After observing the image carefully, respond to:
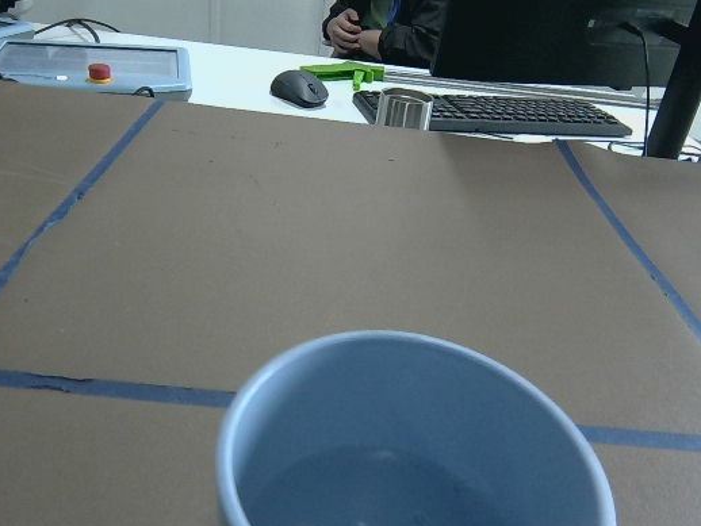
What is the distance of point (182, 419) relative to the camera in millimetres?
264

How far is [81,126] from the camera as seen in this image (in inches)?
20.98

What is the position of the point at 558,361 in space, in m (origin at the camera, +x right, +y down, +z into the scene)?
(0.110, 0.052, 0.333)

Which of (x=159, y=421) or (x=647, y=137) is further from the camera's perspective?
(x=647, y=137)

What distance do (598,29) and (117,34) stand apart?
863 millimetres

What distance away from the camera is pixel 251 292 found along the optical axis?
0.35 metres

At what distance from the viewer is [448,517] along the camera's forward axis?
17.1cm

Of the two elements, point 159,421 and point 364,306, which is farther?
point 364,306

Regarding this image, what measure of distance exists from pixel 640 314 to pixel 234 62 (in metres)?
0.94

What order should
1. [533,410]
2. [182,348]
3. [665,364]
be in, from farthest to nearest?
[665,364] → [182,348] → [533,410]

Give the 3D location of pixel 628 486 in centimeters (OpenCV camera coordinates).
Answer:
(11.7, 9.4, 26.5)

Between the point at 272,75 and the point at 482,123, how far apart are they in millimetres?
388

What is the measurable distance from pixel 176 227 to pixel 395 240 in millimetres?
146

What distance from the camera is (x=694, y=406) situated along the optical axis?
12.47 inches

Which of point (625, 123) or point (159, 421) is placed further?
point (625, 123)

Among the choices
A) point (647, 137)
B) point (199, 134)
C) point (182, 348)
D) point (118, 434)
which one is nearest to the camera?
point (118, 434)

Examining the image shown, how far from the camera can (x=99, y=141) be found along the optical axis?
1.671 ft

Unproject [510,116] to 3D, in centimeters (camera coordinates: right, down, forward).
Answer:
(25.2, -23.0, 99.2)

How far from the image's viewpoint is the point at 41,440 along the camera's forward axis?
245 mm

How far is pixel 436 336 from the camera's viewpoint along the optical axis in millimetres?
339

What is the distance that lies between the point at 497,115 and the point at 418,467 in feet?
2.92

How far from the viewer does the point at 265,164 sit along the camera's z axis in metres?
0.51

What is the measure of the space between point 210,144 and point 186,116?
0.07 metres
